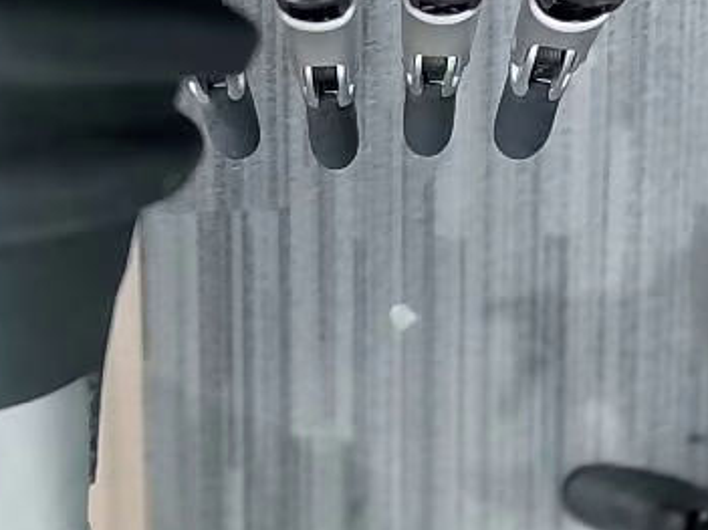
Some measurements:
Looking through the camera, the surface at (x=368, y=424) is about 67.3 centimetres away.
From where the picture was taken, the surface at (x=388, y=440) is about 66.7 centimetres away.
The distance separating the surface at (x=432, y=260) and the surface at (x=398, y=131) is roughly 13.5 centimetres.
Comparing the surface at (x=360, y=319) and the surface at (x=668, y=97), the more distant object is the surface at (x=360, y=319).
